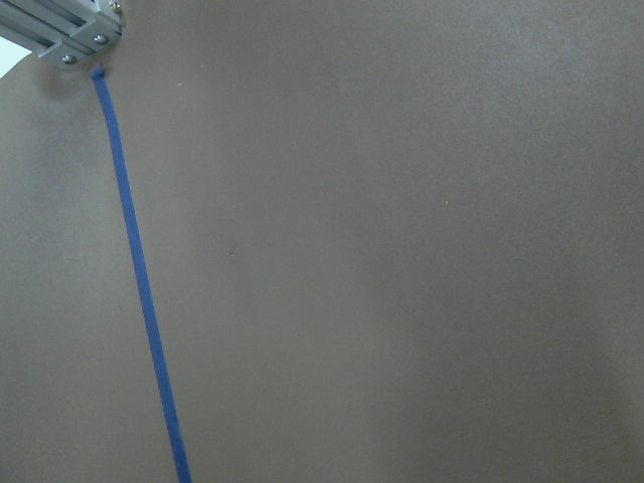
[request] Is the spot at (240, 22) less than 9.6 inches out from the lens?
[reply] no
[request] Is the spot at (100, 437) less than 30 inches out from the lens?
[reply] yes
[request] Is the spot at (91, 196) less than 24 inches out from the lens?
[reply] yes
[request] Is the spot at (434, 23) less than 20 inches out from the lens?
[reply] yes
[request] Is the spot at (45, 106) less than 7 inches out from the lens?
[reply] no
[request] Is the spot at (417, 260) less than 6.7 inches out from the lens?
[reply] no
